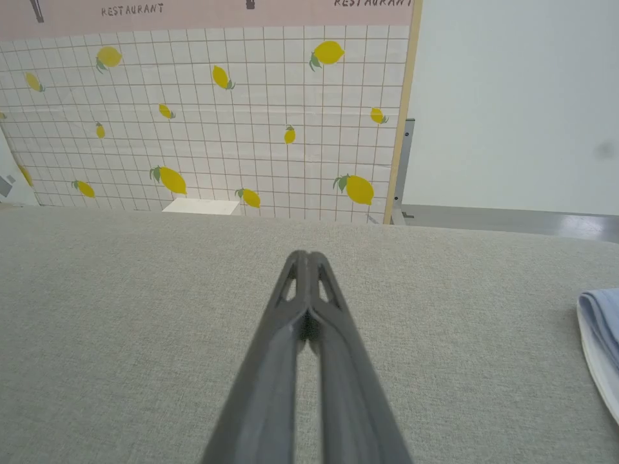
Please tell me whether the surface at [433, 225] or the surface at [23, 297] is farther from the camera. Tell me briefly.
The farther one is the surface at [433, 225].

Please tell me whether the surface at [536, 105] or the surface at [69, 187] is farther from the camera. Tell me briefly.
The farther one is the surface at [69, 187].

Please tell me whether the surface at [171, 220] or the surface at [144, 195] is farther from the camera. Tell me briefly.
The farther one is the surface at [144, 195].

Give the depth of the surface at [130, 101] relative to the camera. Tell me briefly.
Somewhere near 88.0 cm.

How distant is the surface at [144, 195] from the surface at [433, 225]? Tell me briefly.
I'd say 100.5 cm.

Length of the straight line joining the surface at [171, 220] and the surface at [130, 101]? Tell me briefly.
64.0 cm or so.

